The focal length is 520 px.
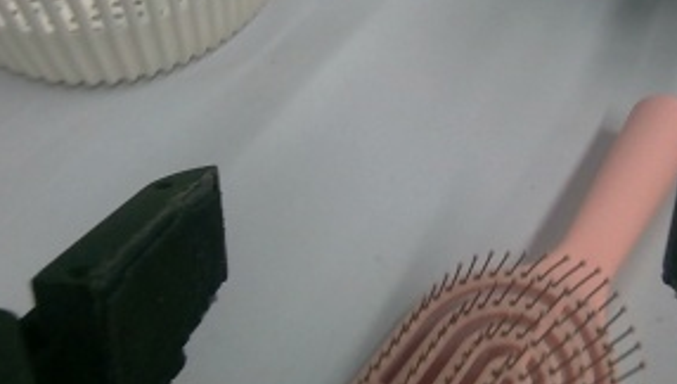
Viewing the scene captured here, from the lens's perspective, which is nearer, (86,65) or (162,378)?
(162,378)

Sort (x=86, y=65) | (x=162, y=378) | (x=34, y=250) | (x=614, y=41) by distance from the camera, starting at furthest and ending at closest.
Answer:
(x=614, y=41)
(x=86, y=65)
(x=34, y=250)
(x=162, y=378)

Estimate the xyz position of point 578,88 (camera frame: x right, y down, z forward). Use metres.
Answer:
(0.119, -0.051, 0.238)

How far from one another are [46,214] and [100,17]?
0.07m

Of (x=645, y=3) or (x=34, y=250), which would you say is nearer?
(x=34, y=250)

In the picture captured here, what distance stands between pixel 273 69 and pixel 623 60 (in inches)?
7.11

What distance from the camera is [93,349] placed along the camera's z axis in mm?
66

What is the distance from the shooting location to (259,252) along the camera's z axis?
18.7cm

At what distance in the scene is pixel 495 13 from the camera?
26.5 cm

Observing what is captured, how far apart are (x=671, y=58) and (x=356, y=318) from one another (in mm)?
222

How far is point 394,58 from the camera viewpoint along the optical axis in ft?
0.79

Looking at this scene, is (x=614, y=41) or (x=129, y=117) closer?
(x=129, y=117)

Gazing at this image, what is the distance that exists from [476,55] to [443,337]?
0.15 meters

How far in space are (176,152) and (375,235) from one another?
0.08 meters

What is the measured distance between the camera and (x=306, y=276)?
183 mm

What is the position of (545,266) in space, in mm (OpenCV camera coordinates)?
(69, 25, 166)

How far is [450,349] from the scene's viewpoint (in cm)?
15.8

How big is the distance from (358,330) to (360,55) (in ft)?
0.43

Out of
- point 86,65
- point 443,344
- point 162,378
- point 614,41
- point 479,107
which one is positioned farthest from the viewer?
point 614,41

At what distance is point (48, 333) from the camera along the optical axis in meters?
0.07

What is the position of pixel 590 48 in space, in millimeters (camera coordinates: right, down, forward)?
(134, -76, 254)

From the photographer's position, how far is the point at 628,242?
0.17 metres

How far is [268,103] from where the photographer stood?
0.731 ft
